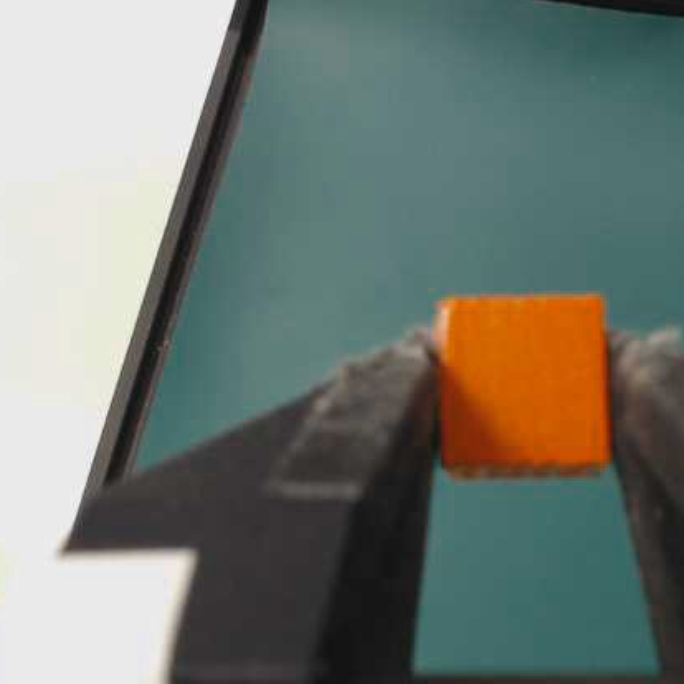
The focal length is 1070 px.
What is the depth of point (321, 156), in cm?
36.6
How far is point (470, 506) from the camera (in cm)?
32.3
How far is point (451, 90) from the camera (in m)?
0.372
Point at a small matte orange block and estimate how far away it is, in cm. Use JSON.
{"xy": [522, 357], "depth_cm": 13.9}
